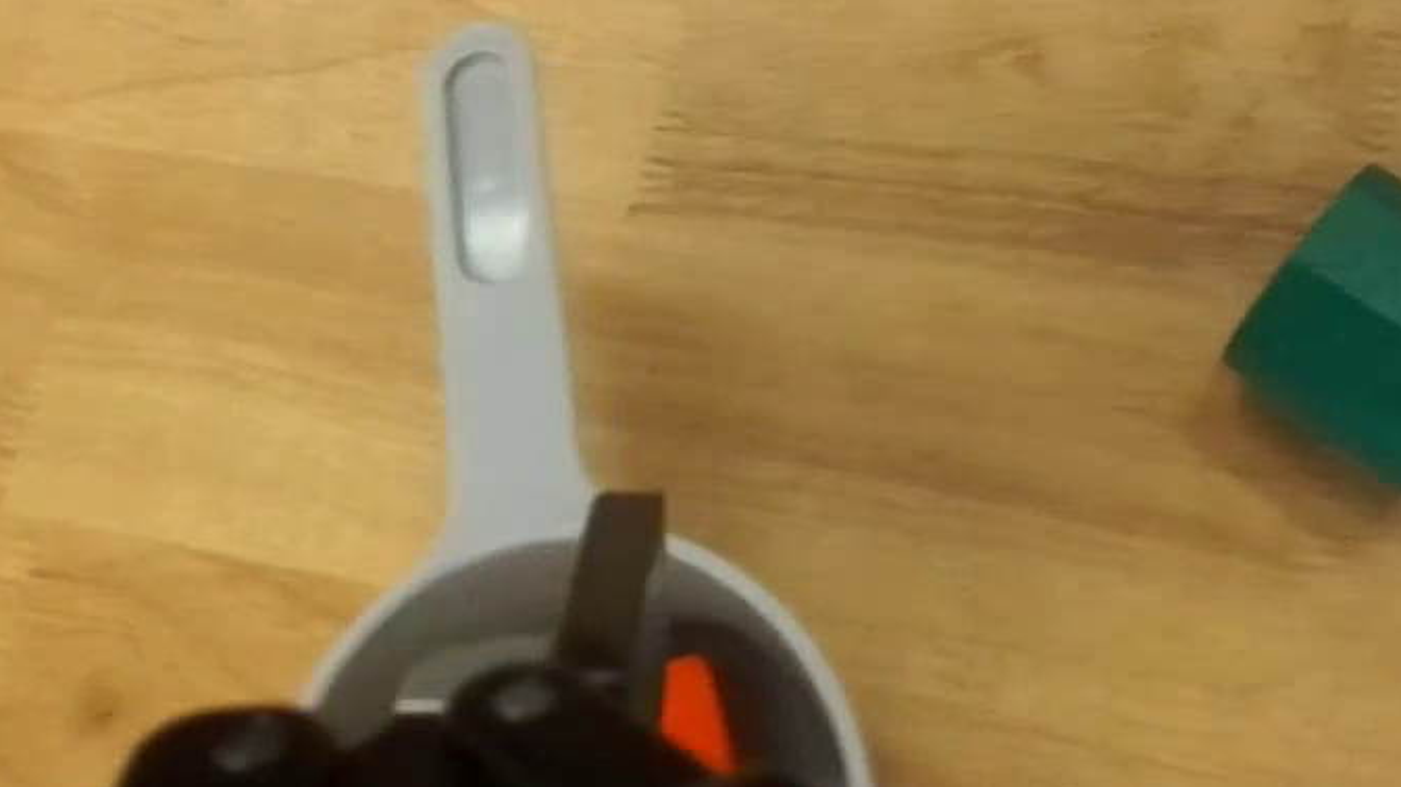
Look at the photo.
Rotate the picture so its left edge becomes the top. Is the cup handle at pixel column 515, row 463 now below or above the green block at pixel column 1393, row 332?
above
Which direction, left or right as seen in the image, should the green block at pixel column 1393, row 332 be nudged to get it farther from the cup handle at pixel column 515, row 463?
right
